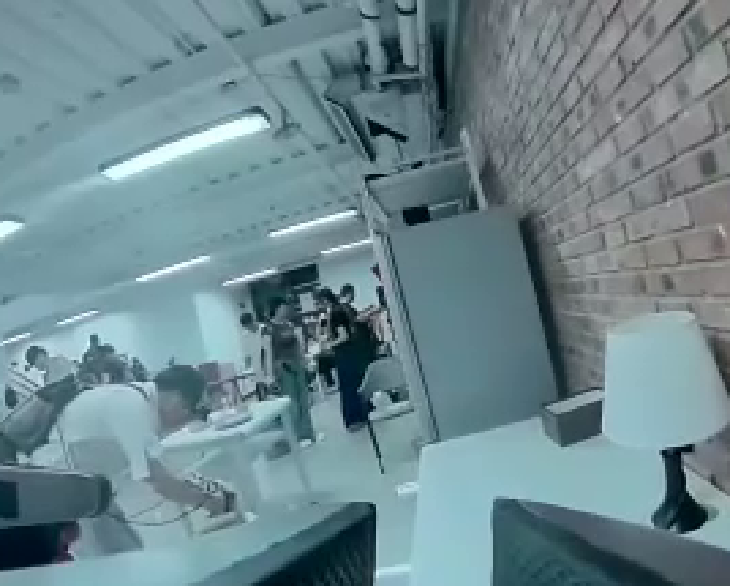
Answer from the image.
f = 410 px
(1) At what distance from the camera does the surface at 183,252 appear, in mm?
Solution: 3981mm
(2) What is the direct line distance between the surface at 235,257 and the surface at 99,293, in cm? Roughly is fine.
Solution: 162cm
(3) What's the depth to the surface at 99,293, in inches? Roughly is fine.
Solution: 162in
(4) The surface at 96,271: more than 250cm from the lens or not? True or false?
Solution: True
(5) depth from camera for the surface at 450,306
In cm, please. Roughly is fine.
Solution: 148cm
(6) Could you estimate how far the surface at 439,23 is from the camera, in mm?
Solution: 2117mm
